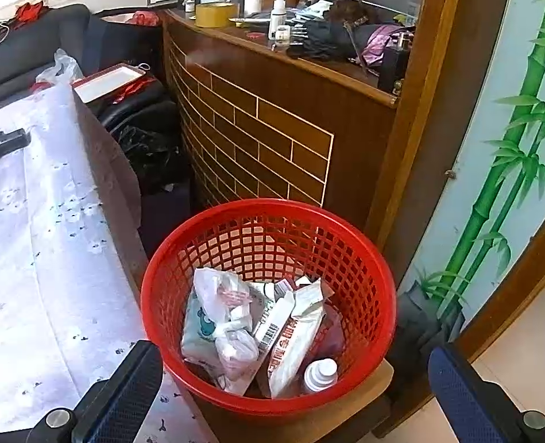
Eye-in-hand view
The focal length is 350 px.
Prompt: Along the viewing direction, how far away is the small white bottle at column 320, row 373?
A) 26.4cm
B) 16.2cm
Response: A) 26.4cm

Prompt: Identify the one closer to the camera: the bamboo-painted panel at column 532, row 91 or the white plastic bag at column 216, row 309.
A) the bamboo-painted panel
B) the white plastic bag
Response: B) the white plastic bag

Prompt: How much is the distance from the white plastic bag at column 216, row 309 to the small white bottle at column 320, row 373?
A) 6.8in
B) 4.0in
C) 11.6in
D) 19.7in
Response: B) 4.0in

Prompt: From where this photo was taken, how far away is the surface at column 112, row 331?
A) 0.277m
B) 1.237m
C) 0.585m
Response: A) 0.277m

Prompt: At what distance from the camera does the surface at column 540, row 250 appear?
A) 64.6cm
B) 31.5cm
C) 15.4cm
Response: B) 31.5cm

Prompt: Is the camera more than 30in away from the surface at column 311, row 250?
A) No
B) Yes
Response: A) No

